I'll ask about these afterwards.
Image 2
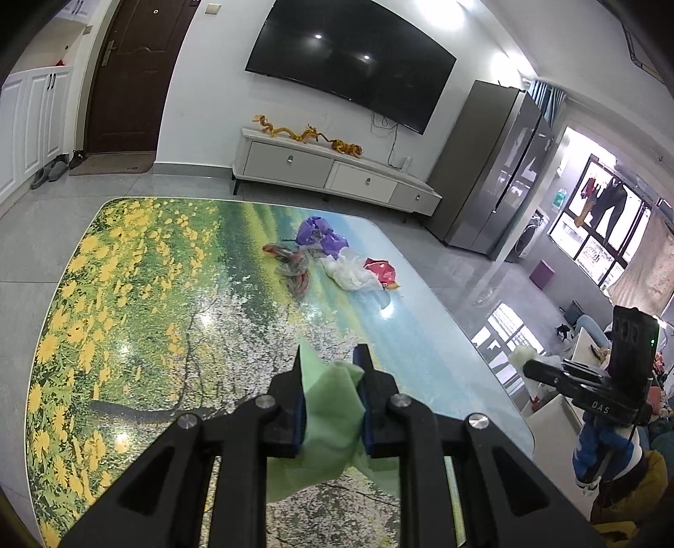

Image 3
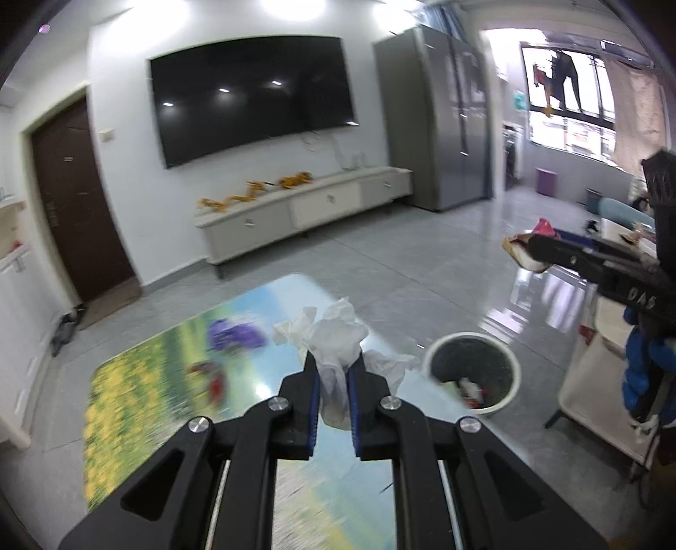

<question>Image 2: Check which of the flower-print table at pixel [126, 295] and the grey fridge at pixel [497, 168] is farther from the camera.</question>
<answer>grey fridge</answer>
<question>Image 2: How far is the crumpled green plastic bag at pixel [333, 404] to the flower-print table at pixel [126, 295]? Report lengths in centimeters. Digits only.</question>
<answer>26.3</answer>
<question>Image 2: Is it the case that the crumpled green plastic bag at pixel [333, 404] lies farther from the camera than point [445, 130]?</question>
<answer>no</answer>
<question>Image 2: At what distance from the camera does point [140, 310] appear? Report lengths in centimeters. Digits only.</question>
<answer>21.3</answer>
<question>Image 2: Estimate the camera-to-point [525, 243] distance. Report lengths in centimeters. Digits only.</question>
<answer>296.8</answer>
